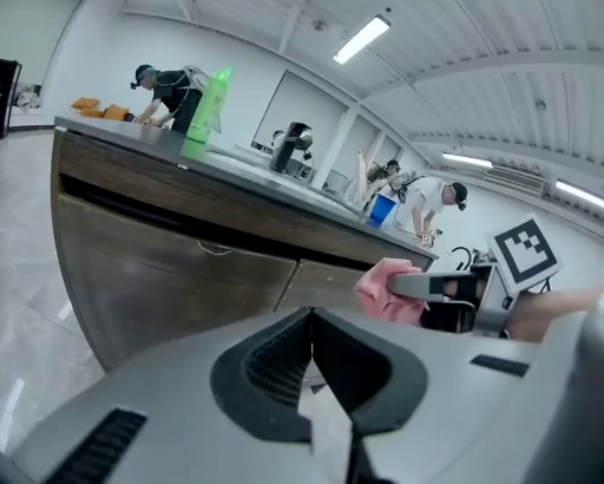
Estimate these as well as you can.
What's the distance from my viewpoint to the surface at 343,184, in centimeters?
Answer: The surface at 343,184 sits about 412.5 cm away.
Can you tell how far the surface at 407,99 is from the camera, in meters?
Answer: It's roughly 2.354 m from the lens.
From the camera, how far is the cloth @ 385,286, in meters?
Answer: The camera is 0.230 m from the cloth @ 385,286.
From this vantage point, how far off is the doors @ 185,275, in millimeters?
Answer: 232 mm or so.
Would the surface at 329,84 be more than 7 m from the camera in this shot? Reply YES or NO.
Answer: NO
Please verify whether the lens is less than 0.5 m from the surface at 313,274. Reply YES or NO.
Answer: YES
